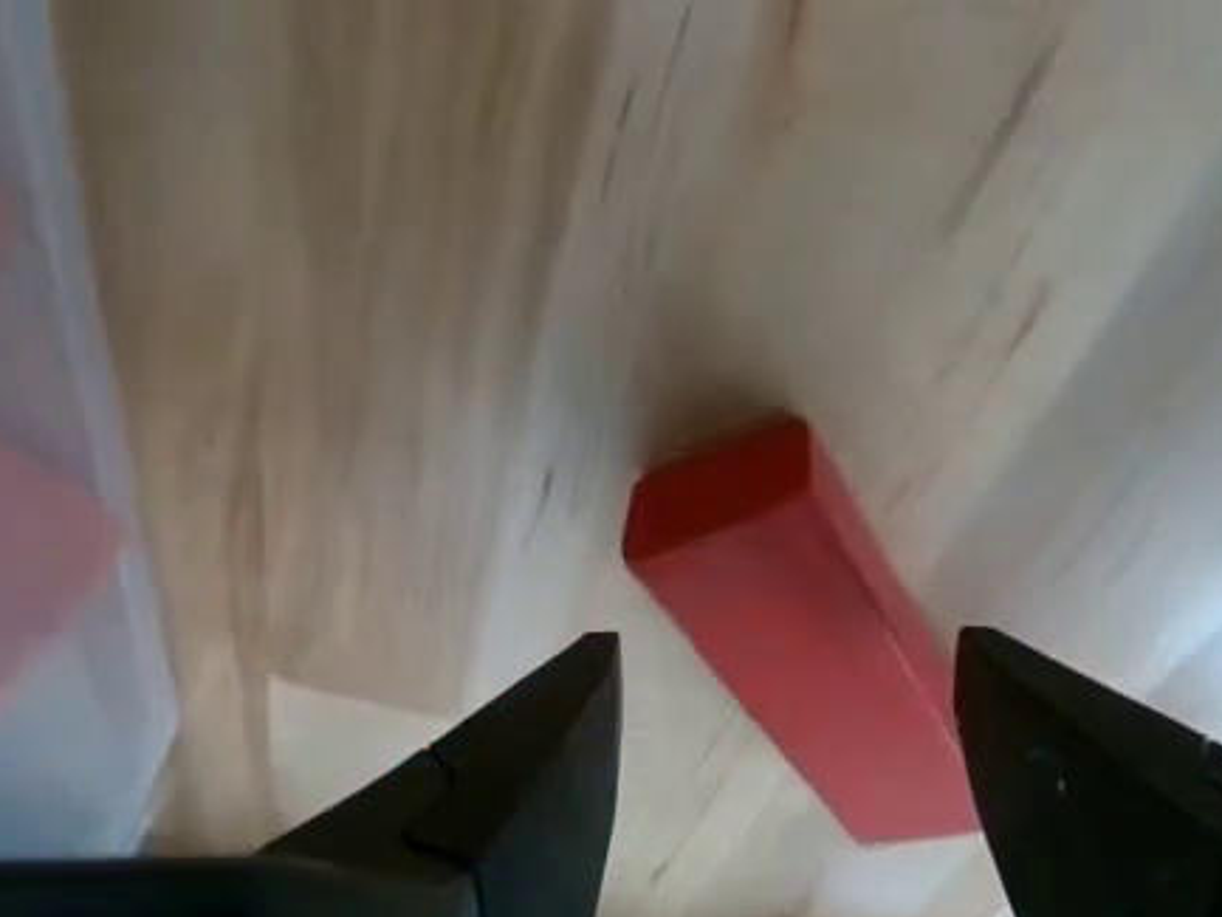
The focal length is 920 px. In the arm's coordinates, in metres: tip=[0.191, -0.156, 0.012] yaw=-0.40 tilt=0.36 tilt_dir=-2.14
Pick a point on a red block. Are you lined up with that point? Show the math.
Red block: pixel (754, 554)
Where the gripper would land: (802, 635)
Gap right in the picture ≈ -0.006 m
Gap up in the picture ≈ 0.014 m
Picture right, in the arm's axes = (cos(yaw), sin(yaw)) = (cos(-0.40), sin(-0.40)) = (0.921, -0.389)
Picture up, in the arm's axes = (-sin(yaw), cos(yaw)) = (0.389, 0.921)
Move = gap right × picture right + gap up × picture up = -0.006 × (0.921, -0.389) + 0.014 × (0.389, 0.921) = (0.000, 0.015) m
New position = tip + move = (0.191, -0.156) + (0.000, 0.015) = (0.191, -0.141) m
Distance to move = √(0.000² + 0.015²) = 0.015 m
Lined up (within 0.02 m)? 0.015 < 0.02, so yes
